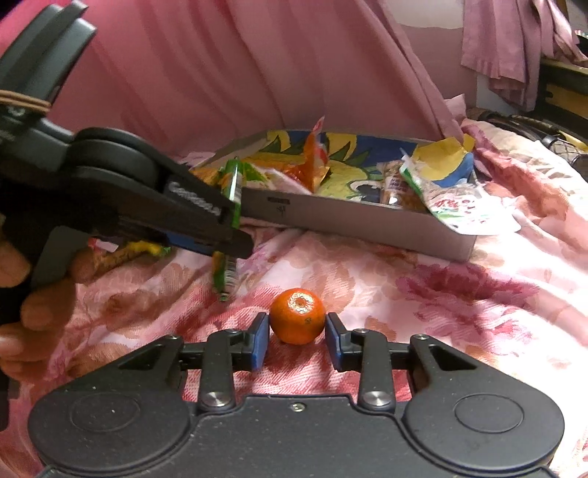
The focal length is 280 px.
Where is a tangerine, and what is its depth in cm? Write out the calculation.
Position in the image: (298, 320)
Edges: (297, 288), (297, 345)
Apparent size = 345 - 288 = 57 px
Real size ≈ 2.9 cm
Depth = focal length × real size / apparent size = 280 × 2.9 / 57 = 14.2 cm
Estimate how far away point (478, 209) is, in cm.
17.1
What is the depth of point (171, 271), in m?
0.22
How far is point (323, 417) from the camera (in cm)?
5.2
